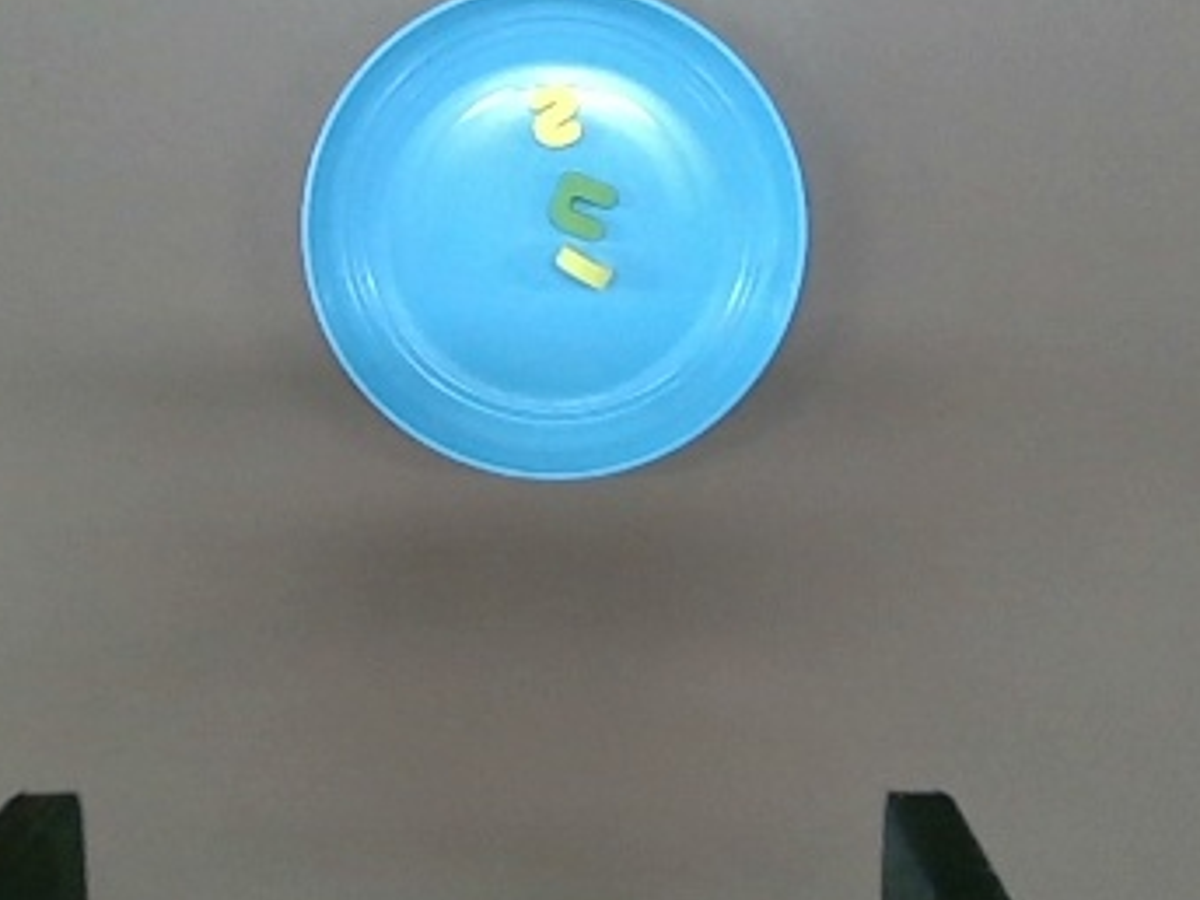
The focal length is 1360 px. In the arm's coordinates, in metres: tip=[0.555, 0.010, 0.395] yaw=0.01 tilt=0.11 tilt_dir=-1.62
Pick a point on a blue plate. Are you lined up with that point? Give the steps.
Blue plate: at (551, 225)
Going straight down, the gripper lands at: (553, 274)
Error right in the image ≈ -0.001 m
Error up in the image ≈ 0.019 m
Image right, in the arm's axes = (cos(yaw), sin(yaw)) = (cos(0.01), sin(0.01)) = (1.000, 0.010)
Image up, in the arm's axes = (-sin(yaw), cos(yaw)) = (-0.010, 1.000)
Move = error right · image right + error up · image up = -0.001 · (1.000, 0.010) + 0.019 · (-0.010, 1.000) = (-0.001, 0.019) m
Goal = tip + move = (0.555, 0.010) + (-0.001, 0.019) = (0.554, 0.029) m
Distance to move = √((-0.001)² + 0.019²) = 0.019 m
Lined up (within 0.02 m)? 0.019 < 0.02, so yes
